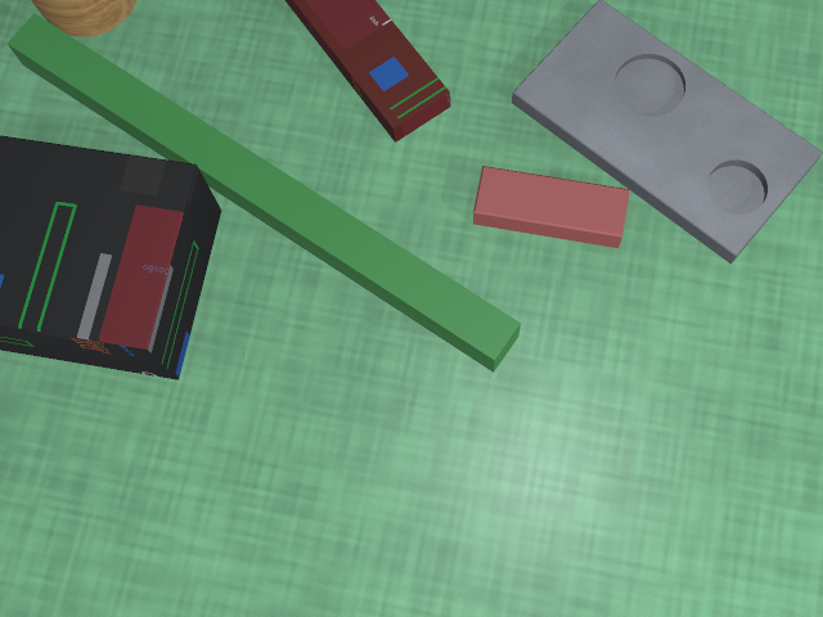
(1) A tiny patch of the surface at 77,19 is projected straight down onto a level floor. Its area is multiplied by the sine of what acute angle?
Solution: ~3 degrees
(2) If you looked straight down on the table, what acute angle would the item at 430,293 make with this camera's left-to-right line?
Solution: ~35 degrees
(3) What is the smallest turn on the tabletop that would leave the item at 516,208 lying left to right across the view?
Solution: ~11 degrees
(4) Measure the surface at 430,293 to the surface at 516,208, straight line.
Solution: ~5.2 cm
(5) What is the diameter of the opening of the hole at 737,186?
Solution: ~2.5 cm
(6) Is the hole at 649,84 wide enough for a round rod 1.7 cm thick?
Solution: yes
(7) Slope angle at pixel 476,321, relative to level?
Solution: ~0 degrees
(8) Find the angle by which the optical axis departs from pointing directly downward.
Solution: ~18 degrees
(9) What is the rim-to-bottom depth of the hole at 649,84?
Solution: ~0.4 cm
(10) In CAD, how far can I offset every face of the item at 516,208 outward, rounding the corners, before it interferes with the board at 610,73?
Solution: ~0.6 cm
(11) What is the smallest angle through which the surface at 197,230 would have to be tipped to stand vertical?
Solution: ~0 degrees
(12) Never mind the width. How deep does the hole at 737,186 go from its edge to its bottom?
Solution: ~0.6 cm
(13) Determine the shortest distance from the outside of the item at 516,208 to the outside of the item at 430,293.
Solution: ~3.0 cm
